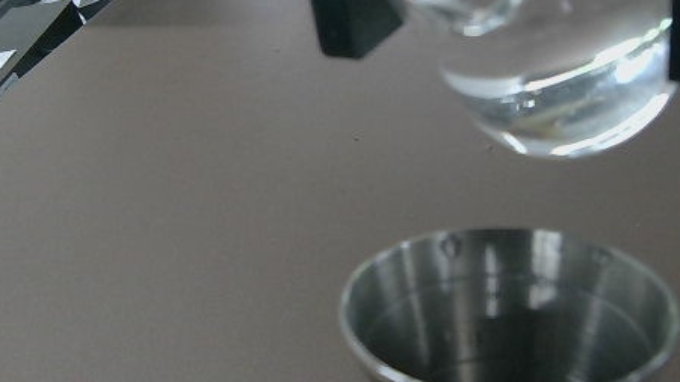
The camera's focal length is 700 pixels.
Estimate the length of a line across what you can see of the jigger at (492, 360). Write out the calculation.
True span ~ 4.0 cm
Endpoints: (360, 360), (665, 360)
Span in the image = 665 - 360 = 305 px
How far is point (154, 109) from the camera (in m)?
0.56
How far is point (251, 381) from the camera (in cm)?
33.6
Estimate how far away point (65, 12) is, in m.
0.87
